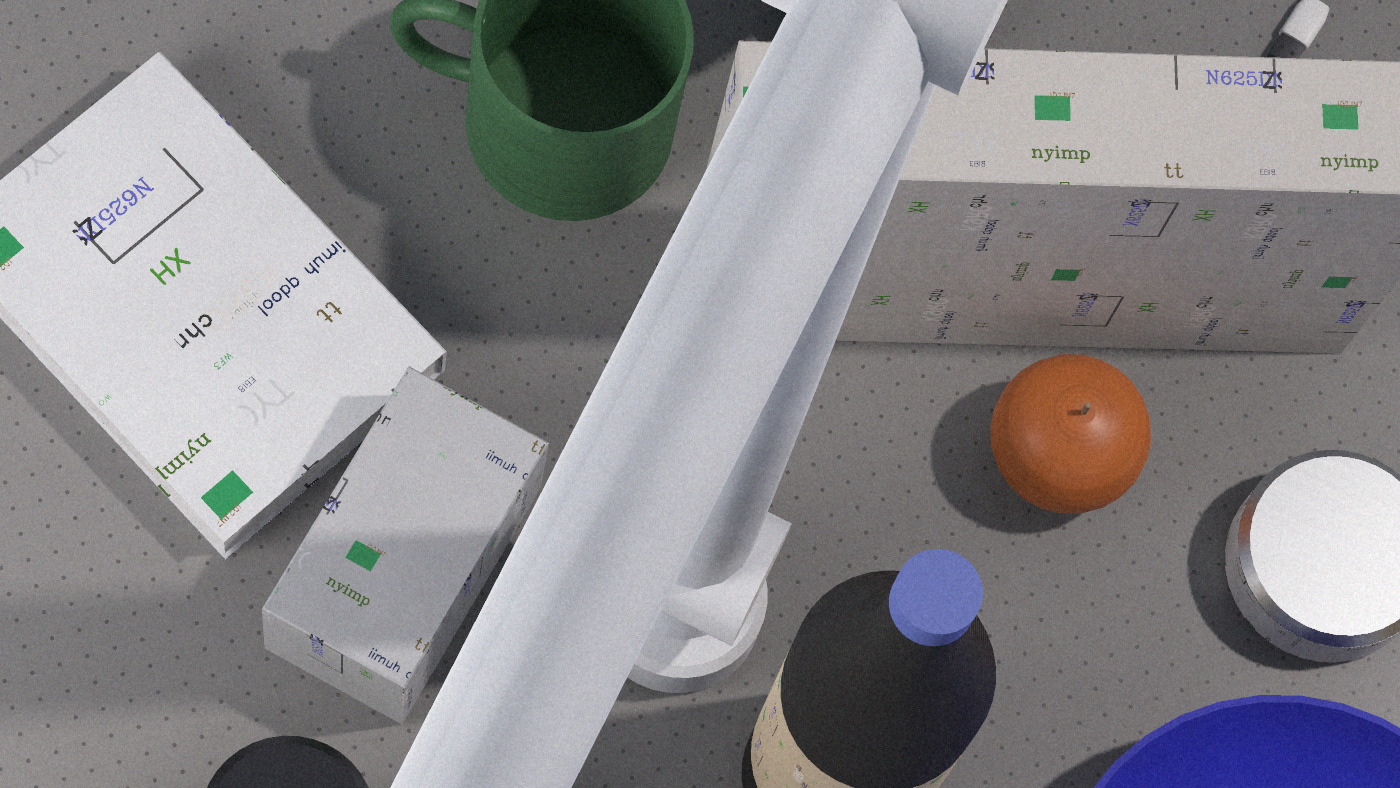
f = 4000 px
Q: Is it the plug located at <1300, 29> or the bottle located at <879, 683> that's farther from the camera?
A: the plug
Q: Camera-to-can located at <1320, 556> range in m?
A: approx. 1.7 m
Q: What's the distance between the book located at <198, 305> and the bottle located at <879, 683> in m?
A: approx. 0.4 m
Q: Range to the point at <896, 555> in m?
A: approx. 1.7 m
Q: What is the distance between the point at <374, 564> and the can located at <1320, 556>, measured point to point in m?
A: approx. 0.4 m
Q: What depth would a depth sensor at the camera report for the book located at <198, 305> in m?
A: approx. 1.7 m
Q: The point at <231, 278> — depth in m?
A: approx. 1.7 m
